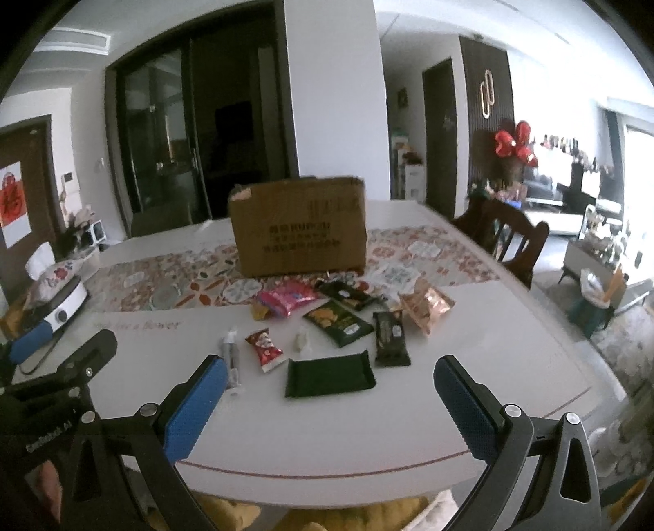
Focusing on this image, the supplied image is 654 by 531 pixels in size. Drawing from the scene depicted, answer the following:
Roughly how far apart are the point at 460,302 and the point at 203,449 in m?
0.384

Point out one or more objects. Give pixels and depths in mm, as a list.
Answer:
- flat dark green packet (329,375): 253 mm
- cardboard box (300,228): 408 mm
- snacks (339,322): 319 mm
- counter (510,347): 255 mm

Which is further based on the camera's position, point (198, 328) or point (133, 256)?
point (133, 256)

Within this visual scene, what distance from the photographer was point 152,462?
3.9cm

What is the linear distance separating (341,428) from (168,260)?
0.639m

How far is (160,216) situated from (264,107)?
3.589 ft

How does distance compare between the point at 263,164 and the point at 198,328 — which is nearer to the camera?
the point at 198,328

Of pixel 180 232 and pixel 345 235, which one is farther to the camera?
pixel 180 232

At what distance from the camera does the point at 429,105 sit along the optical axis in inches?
106.80

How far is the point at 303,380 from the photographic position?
250 mm

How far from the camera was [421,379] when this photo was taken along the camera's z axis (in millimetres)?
241

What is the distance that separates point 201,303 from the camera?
40.0 cm

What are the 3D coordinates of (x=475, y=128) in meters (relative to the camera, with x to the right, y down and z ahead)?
(1.516, -1.594, 1.958)

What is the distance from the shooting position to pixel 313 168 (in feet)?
4.930

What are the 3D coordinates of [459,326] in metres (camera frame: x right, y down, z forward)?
(0.172, 0.061, 0.304)

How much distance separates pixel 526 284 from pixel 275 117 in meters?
1.690

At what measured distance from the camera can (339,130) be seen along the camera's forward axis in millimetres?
1382

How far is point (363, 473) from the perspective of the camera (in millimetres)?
162
